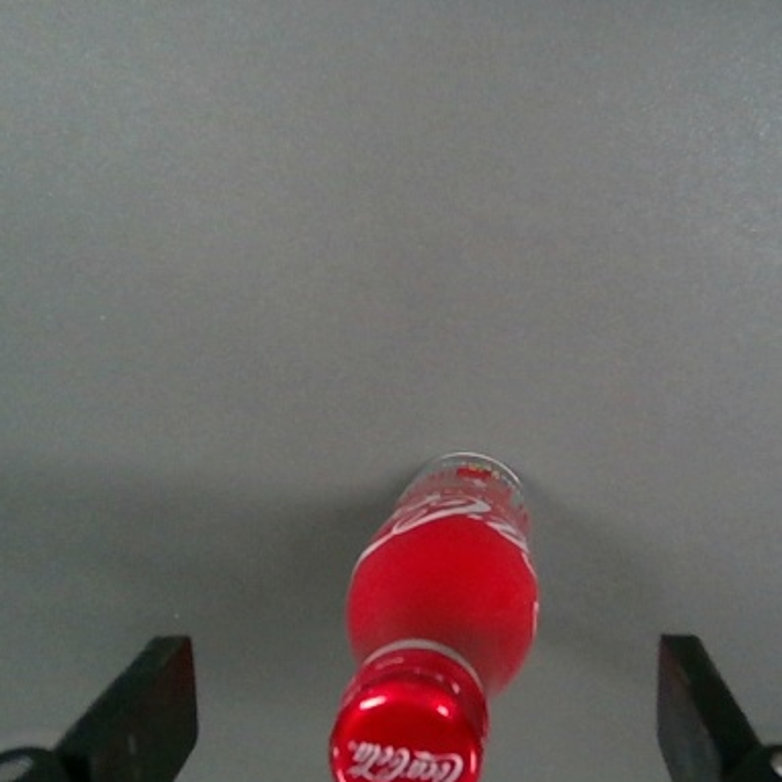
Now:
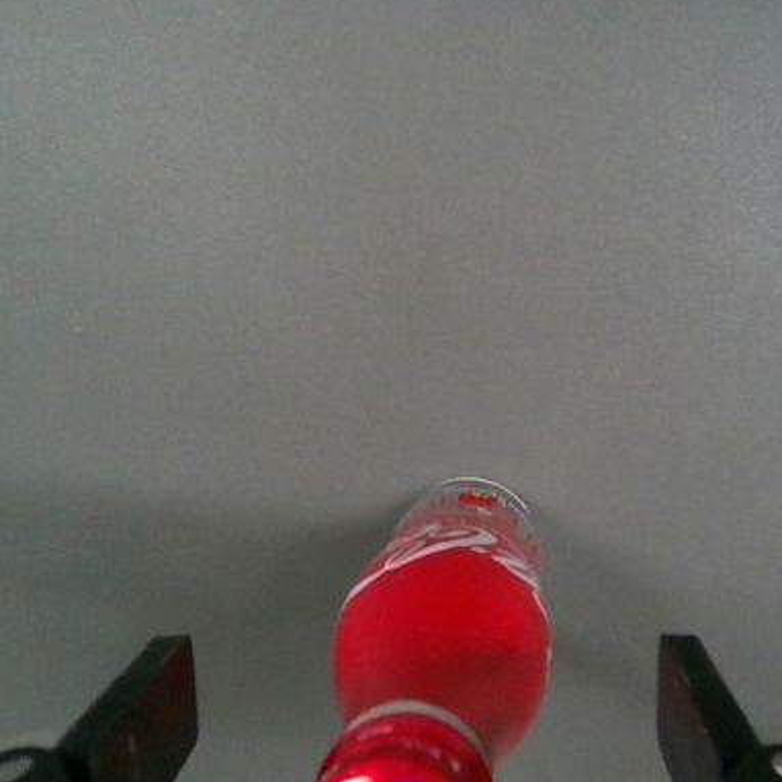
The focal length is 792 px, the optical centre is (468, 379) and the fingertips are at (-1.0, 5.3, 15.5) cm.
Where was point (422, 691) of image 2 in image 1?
[427, 632]
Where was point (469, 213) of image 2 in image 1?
[465, 209]
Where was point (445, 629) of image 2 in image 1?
[445, 584]
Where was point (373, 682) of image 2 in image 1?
[386, 625]
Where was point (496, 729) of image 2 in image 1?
[490, 667]
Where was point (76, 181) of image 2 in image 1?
[98, 179]
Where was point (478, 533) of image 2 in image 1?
[474, 502]
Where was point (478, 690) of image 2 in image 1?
[474, 634]
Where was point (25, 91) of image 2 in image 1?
[49, 94]
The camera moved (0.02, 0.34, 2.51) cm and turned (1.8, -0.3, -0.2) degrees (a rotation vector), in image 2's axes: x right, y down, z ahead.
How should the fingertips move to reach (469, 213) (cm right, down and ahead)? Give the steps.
Match in image 1: (465, 209)
Lens distortion: small
Corrected for the turn = (465, 209) rotated by (-1.8, 0.3, 0.2) degrees = (470, 235)
Shift in y = 235 − 213 = 22 px
Pixels from centre = 235 − 379 = -144 px
Depth = (focal length × move down − pixels from centre × move ahead) / shift = (792 × 0.34 − (-144) × 2.51) / 22 = (269.28 − (-361.44)) / 22 = 630.72 / 22 = 28.7 cm
Right of the camera = (x − centre x) × depth / focal length = (469 − 468) × 28.7 / 792 = 0.0 cm
Down from the camera = (y − centre y) × depth / focal length = (213 − 379) × 28.7 / 792 = -6.0 cm
Offset = (right, down, depth) − fingertips = (0.0, -6.0, 28.7) − (-1.0, 5.3, 15.5) = (1.0, -11.3, 13.2) cm
If I closed now, would that point be between the fingertips? no
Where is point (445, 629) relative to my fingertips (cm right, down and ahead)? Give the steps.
Match in image 1: (445, 584)
Lens distortion: small
Corrected for the turn = (445, 584) rotated by (-1.8, 0.3, 0.2) degrees = (448, 611)
Shift in y = 611 − 629 = -18 px
Pixels from centre = 611 − 379 = 232 px
Depth = (focal length × move down − pixels from centre × move ahead) / shift = (792 × 0.34 − 232 × 2.51) / (-18) = (269.28 − 582.32) / (-18) = -313.04 / (-18) = 17.4 cm
Right of the camera = (x − centre x) × depth / focal length = (445 − 468) × 17.4 / 792 = -0.5 cm
Down from the camera = (y − centre y) × depth / focal length = (629 − 379) × 17.4 / 792 = 5.5 cm
Offset = (right, down, depth) − fingertips = (-0.5, 5.5, 17.4) − (-1.0, 5.3, 15.5) = (0.5, 0.2, 1.9) cm
If I closed now, would that point be between the fingertips? no
